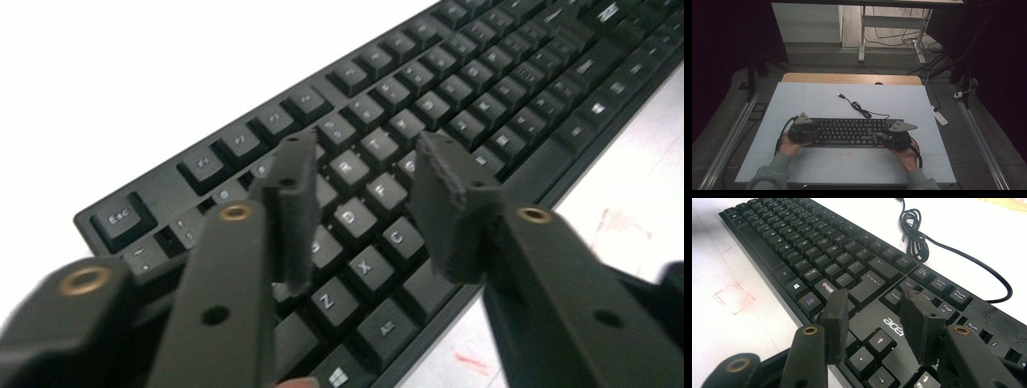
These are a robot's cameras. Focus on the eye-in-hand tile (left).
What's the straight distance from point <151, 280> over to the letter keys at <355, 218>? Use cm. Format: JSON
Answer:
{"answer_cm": 9}
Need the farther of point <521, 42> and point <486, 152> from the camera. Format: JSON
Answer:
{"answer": "point <521, 42>"}
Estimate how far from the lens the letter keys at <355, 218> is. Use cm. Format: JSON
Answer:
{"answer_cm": 14}
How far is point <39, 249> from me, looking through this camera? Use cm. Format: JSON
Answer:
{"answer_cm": 14}
